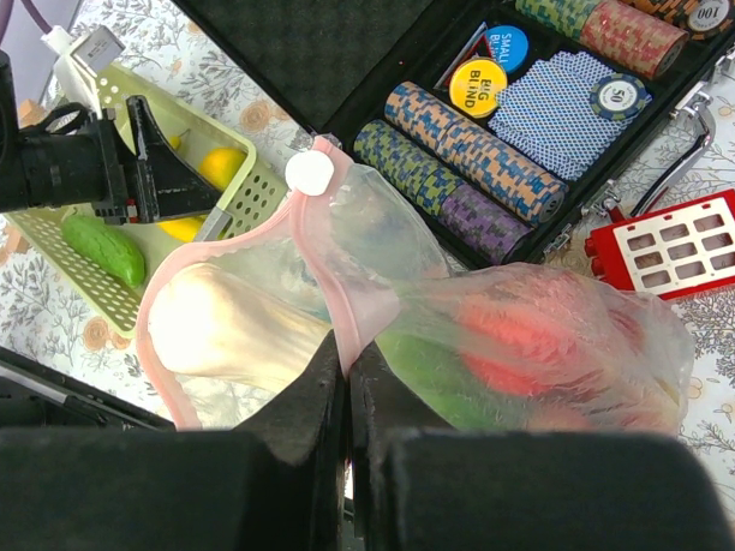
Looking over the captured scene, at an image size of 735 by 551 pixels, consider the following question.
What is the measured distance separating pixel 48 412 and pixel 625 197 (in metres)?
0.608

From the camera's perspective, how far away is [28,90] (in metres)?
0.771

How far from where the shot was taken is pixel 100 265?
55.1 cm

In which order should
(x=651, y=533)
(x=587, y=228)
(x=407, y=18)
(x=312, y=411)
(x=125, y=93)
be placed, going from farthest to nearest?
(x=125, y=93)
(x=407, y=18)
(x=587, y=228)
(x=312, y=411)
(x=651, y=533)

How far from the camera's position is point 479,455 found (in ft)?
0.110

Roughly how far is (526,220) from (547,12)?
18.2 centimetres

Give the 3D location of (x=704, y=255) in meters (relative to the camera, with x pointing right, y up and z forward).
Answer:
(0.229, 0.014, 0.358)

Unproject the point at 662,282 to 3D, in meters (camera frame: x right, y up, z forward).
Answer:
(0.204, -0.005, 0.363)

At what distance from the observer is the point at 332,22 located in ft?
1.464

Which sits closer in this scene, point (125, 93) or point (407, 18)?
point (407, 18)

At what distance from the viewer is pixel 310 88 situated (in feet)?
1.515

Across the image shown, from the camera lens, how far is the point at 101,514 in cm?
3.1

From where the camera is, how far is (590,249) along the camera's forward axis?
1.283 feet

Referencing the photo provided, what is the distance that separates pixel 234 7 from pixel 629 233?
34.7 centimetres

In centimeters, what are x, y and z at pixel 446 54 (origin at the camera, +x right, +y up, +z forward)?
(7.1, 20.1, 47.3)

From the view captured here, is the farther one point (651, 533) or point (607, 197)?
point (607, 197)

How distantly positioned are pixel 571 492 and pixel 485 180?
0.403 m

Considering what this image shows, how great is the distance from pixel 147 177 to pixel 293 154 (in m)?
0.173

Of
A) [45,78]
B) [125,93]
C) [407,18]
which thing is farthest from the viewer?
[45,78]

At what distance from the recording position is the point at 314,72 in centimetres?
45.8

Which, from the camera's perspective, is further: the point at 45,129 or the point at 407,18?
the point at 407,18

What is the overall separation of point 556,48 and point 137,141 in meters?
0.355

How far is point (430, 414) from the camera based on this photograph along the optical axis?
88mm
